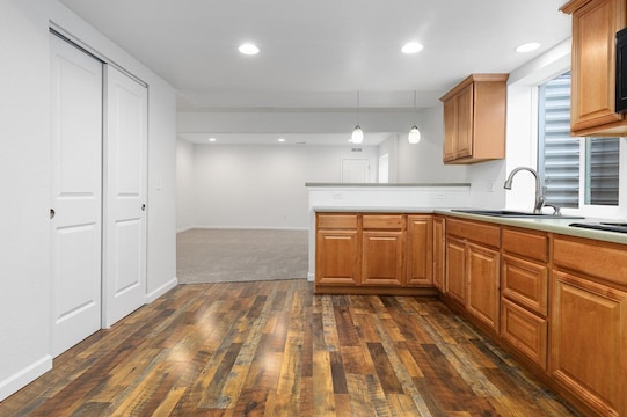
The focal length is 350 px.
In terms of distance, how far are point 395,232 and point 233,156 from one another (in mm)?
6774

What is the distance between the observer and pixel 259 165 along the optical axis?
9366 millimetres

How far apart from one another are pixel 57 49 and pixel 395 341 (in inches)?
117

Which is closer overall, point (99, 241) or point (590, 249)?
point (590, 249)

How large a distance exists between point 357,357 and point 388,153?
21.8 feet

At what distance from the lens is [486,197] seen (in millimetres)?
3756

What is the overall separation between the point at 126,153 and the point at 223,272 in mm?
2083

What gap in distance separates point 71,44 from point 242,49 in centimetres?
121

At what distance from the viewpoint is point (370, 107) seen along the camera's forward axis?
17.2 feet

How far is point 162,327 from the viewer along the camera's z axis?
2.69m

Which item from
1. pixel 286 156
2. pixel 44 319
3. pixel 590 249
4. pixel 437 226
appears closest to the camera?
pixel 590 249

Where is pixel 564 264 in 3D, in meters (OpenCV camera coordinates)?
(1.23, 0.27, 1.75)

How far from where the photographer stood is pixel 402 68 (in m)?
3.32

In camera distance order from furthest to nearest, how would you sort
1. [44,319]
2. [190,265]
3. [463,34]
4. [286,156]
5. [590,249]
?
[286,156] → [190,265] → [463,34] → [44,319] → [590,249]

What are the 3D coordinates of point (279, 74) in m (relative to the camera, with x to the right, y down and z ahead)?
(-0.35, -1.38, 3.50)

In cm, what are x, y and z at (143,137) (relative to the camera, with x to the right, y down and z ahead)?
(-158, -66, 316)

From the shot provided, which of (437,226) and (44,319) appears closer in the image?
(44,319)

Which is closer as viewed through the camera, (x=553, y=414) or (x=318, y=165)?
(x=553, y=414)

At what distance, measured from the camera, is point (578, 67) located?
2.07 metres

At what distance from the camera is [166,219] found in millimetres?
3677

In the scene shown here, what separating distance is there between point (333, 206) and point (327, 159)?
560 cm

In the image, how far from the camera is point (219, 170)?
941cm

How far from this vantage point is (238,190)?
30.9ft
